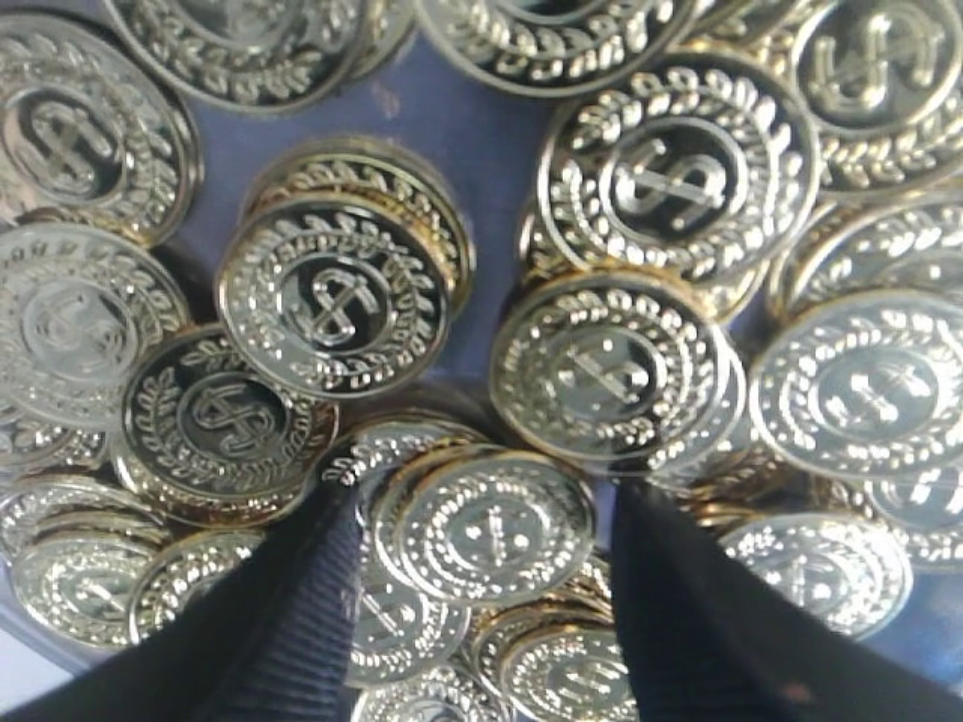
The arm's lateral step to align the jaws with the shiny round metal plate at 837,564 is 5.5 cm to the right.
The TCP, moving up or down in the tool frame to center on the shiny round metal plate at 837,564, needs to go 0.2 cm down.
